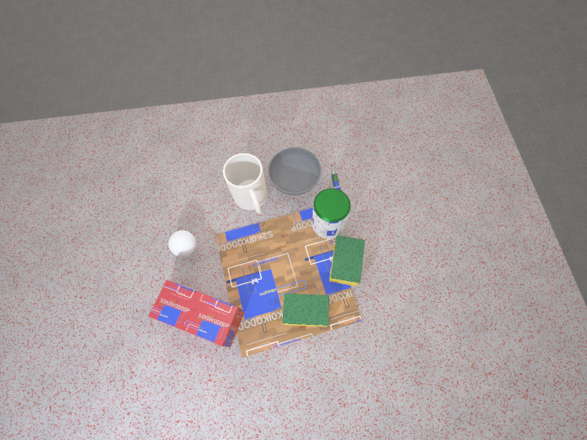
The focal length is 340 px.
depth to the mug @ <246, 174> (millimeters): 790
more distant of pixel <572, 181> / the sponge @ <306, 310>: pixel <572, 181>
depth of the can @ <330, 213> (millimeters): 657
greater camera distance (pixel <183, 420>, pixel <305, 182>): pixel <305, 182>
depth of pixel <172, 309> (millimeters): 624
